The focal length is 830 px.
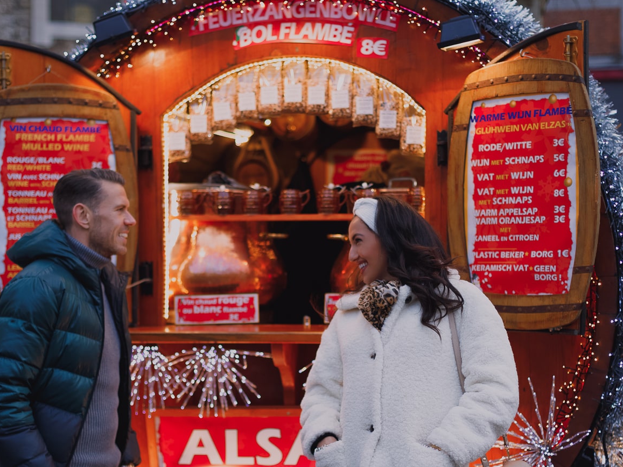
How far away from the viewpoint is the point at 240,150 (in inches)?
224

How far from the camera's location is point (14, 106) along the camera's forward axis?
13.8 feet

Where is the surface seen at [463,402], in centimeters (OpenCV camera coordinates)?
(44, 49, 239)

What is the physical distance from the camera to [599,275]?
4086 mm

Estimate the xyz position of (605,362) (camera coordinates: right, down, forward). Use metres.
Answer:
(1.41, 0.62, 3.98)

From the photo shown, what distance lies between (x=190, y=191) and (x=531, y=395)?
2.16 m

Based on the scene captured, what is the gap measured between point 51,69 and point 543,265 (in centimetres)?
269

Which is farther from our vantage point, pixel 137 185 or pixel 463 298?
pixel 137 185

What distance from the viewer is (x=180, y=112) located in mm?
4679

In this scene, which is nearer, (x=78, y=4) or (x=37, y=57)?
(x=37, y=57)

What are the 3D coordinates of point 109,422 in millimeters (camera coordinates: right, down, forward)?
(-689, 645, 2794)

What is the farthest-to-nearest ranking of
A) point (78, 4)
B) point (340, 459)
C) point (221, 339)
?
point (78, 4), point (221, 339), point (340, 459)

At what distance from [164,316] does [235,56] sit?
4.90 ft

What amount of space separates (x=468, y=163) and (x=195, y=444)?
203cm

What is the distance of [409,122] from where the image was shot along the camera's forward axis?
4581mm

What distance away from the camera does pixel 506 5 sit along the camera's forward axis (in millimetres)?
4370

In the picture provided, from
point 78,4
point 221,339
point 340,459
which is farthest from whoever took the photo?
point 78,4

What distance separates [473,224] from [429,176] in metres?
0.55

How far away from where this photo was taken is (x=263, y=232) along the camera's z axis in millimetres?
5146

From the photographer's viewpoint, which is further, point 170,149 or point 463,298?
point 170,149

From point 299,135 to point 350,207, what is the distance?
1081mm

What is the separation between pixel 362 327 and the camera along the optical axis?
2594mm

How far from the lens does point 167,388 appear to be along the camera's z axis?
441 centimetres
